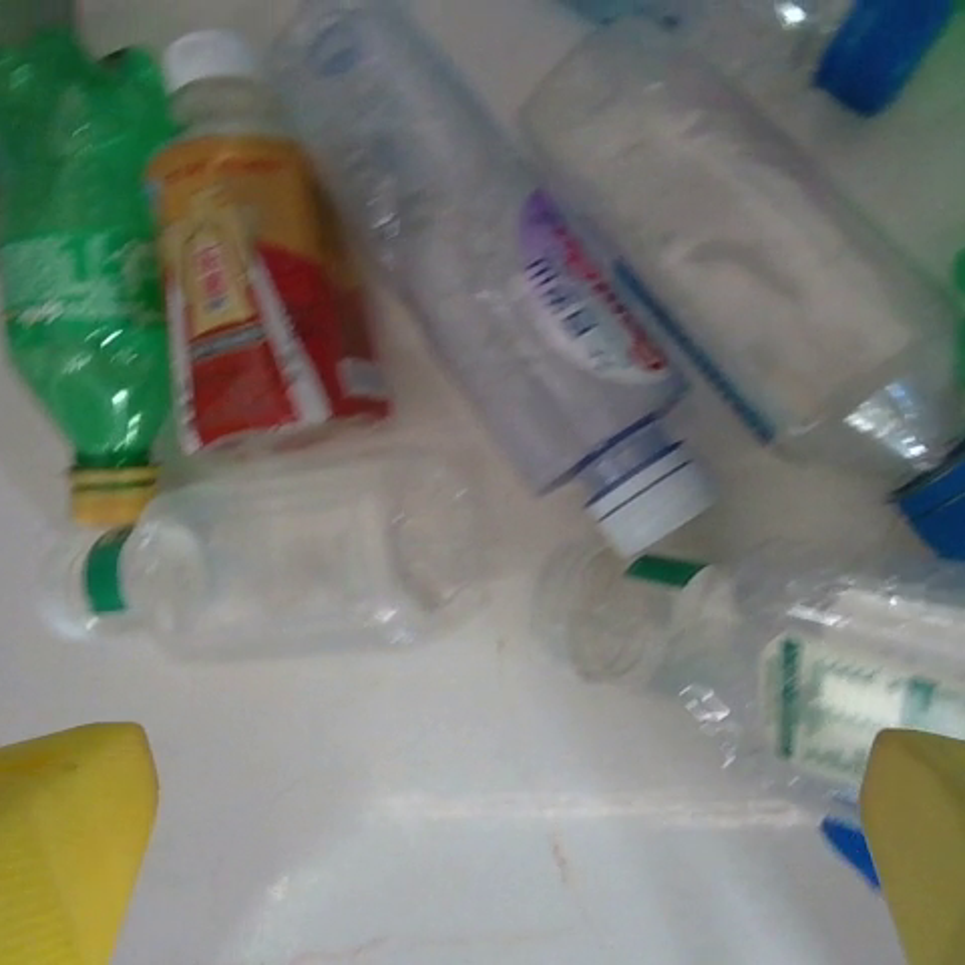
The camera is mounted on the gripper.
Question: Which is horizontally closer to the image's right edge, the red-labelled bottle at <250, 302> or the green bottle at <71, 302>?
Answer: The red-labelled bottle.

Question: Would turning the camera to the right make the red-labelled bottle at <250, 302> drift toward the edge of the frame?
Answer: Yes.

